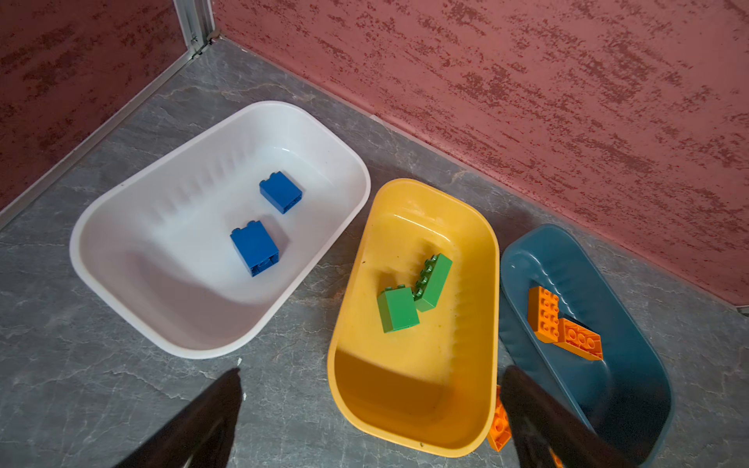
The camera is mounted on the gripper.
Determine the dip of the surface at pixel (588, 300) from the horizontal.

86°.

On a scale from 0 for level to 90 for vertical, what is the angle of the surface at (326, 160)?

82°.

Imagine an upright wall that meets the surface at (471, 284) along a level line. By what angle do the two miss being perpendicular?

84°.

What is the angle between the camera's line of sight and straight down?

31°.

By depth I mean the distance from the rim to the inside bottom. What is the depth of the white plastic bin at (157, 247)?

63 millimeters.

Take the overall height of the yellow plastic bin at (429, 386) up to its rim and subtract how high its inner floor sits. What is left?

63 millimeters.

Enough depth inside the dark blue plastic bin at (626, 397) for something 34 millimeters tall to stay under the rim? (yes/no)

Yes.

